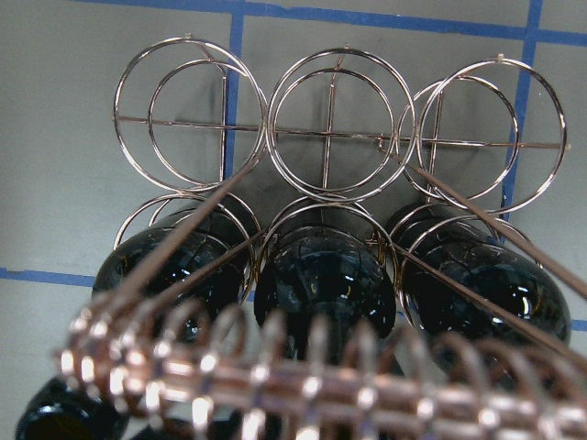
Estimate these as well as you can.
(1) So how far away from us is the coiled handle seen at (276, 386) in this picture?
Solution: About 4.4 in from the camera.
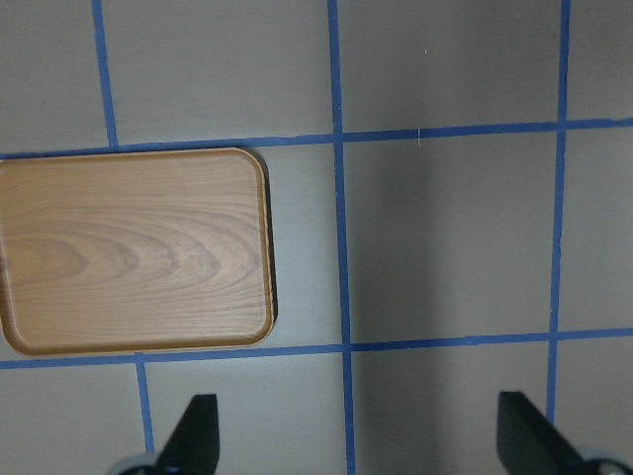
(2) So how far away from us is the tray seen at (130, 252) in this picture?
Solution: About 20.2 in from the camera.
